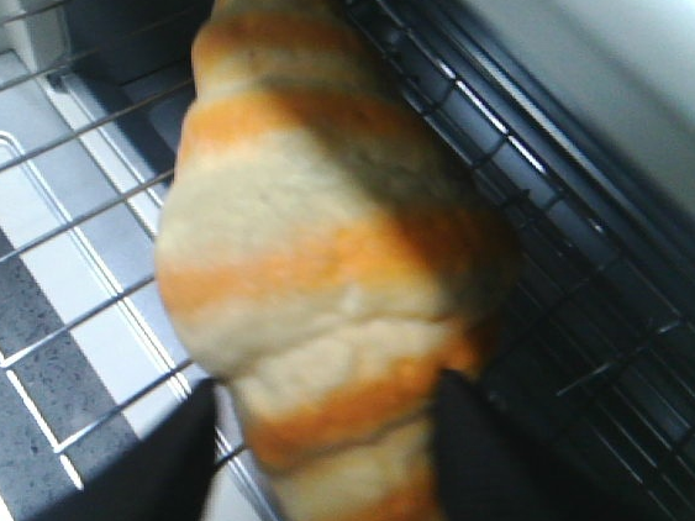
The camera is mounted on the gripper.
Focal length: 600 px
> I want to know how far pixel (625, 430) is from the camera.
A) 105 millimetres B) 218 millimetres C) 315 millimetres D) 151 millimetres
B
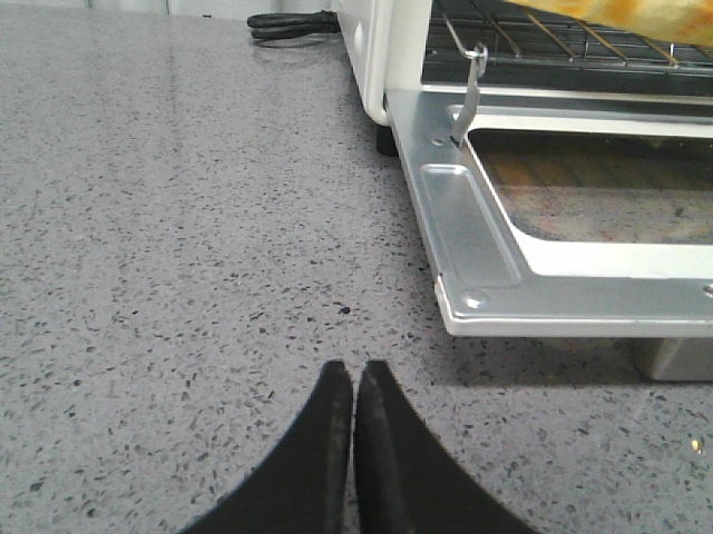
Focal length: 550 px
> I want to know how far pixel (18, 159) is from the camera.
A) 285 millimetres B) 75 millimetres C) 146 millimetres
A
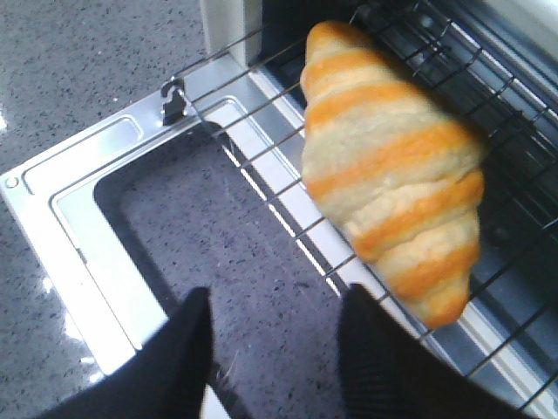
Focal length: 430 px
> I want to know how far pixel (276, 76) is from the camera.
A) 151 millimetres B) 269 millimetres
B
